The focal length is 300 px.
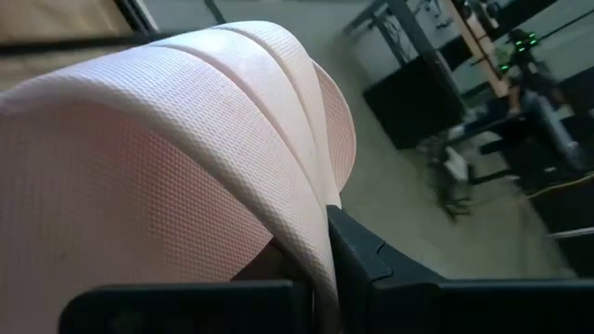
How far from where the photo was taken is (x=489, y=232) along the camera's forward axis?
2.93 meters

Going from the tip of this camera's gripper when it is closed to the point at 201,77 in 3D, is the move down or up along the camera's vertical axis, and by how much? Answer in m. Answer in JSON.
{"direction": "up", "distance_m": 0.042}

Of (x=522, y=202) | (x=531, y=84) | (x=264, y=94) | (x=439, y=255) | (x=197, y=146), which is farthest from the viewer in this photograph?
(x=522, y=202)

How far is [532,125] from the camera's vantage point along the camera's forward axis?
8.267 feet

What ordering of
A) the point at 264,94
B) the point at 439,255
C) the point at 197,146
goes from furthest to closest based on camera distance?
the point at 439,255
the point at 264,94
the point at 197,146

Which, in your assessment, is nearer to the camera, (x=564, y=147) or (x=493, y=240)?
(x=564, y=147)

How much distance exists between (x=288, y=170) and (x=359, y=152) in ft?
6.79

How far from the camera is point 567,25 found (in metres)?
2.99

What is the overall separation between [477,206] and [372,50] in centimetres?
182.1

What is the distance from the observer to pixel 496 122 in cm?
264.2

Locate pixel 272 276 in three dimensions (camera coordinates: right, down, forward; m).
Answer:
(-0.005, 0.021, 0.059)

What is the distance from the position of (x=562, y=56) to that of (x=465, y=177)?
173.8 centimetres

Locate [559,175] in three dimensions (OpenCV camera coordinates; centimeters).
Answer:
(204.4, 6.8, 230.5)

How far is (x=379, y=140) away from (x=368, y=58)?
3.010 feet

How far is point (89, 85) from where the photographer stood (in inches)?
2.51

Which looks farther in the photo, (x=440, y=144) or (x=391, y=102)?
(x=440, y=144)

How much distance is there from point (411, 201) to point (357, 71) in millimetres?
1165

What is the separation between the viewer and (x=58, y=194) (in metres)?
0.11

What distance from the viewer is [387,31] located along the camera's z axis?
8.899ft

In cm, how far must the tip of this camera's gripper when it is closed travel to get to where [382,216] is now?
197.6

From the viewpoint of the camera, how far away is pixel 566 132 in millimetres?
2392

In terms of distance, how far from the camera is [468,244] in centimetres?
256.3

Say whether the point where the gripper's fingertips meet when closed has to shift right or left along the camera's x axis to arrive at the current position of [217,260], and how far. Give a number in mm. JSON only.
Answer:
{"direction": "left", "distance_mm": 46}

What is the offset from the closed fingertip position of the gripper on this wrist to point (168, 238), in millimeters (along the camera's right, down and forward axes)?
(-67, 13, 22)

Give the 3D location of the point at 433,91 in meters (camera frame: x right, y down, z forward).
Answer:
(1.030, -0.567, 2.231)

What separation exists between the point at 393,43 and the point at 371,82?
0.43 m
